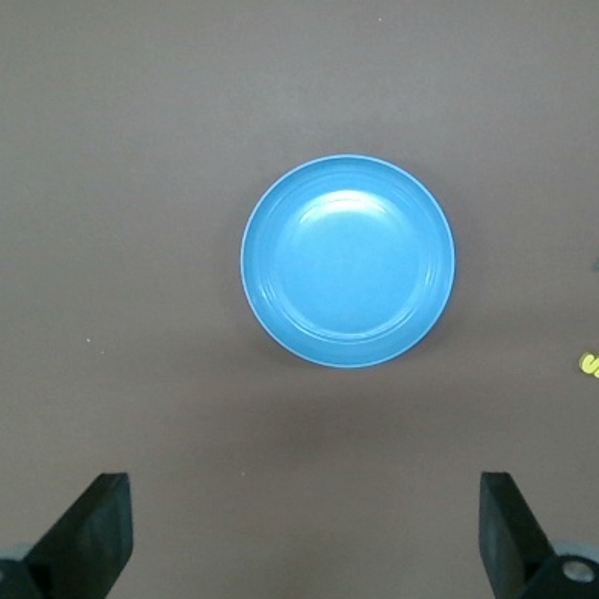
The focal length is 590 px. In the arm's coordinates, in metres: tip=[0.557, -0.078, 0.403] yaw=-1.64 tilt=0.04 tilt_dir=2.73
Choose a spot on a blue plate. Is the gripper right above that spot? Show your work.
Blue plate: pixel (348, 249)
Where the gripper would land: (340, 274)
Offset right in the picture ≈ 0.007 m
Offset up in the picture ≈ 0.024 m
Picture right, in the arm's axes = (cos(yaw), sin(yaw)) = (cos(-1.64), sin(-1.64)) = (-0.069, -0.998)
Picture up, in the arm's axes = (-sin(yaw), cos(yaw)) = (0.998, -0.069)
Move = offset right × picture right + offset up × picture up = 0.007 × (-0.069, -0.998) + 0.024 × (0.998, -0.069) = (0.023, -0.009) m
Goal = tip + move = (0.557, -0.078) + (0.023, -0.009) = (0.580, -0.087) m
Length of the move = √(0.023² + (-0.009)²) = 0.025 m
Lined up (within 0.02 m)? 0.025 ≥ 0.02, so no
